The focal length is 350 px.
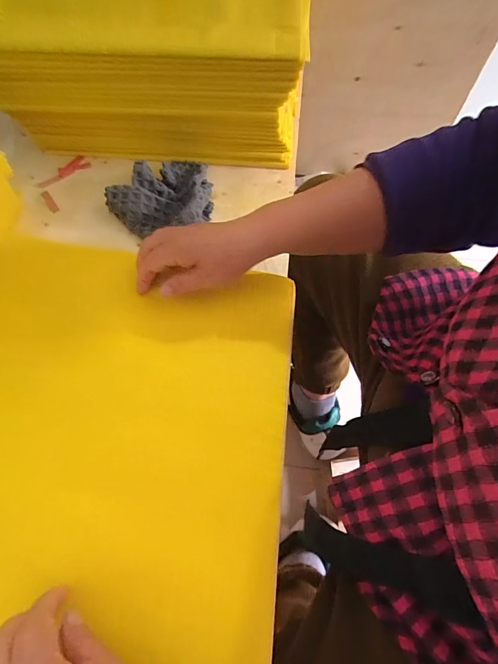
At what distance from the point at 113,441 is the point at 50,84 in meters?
0.424

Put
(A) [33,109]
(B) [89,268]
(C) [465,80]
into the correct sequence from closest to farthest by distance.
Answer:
1. (B) [89,268]
2. (A) [33,109]
3. (C) [465,80]

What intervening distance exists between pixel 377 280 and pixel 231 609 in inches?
13.59

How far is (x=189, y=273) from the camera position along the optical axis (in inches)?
13.02

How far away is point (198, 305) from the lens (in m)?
0.352

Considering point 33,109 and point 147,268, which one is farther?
point 33,109

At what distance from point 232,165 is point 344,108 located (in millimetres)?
483

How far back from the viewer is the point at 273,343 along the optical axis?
34.3 cm

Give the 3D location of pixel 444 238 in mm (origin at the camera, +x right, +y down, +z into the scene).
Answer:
(175, -86, 337)

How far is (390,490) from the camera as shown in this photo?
258 millimetres

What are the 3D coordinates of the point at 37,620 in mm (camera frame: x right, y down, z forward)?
(-131, 177, 201)

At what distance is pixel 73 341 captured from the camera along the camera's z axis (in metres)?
0.334

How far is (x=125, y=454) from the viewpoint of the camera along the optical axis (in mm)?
300

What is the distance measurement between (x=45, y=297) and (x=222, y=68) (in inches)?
12.20

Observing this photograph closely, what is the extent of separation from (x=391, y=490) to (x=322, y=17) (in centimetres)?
83.6

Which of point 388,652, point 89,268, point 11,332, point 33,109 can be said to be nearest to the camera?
point 388,652

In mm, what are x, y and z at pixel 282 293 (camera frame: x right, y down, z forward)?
(32, -40, 375)

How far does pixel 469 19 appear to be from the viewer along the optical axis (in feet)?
2.284

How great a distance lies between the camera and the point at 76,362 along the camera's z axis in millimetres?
326

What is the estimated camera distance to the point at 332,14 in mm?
691

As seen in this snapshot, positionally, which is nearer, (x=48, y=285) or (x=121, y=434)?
(x=121, y=434)

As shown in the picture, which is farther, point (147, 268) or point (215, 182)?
point (215, 182)

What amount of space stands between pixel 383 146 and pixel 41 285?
86.6 centimetres
